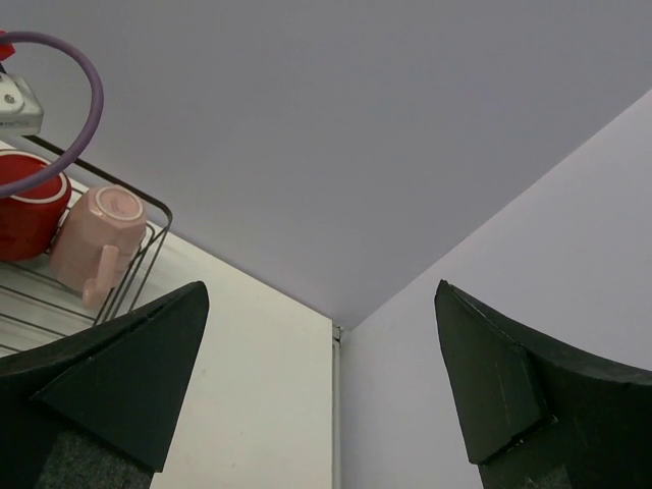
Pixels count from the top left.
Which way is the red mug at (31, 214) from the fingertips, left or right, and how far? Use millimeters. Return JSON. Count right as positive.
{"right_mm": -302}
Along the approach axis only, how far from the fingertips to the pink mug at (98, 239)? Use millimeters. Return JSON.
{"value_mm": 188}
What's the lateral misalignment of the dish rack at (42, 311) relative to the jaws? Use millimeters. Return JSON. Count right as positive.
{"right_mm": -320}
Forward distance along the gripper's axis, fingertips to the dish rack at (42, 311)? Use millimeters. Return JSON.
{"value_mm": 139}
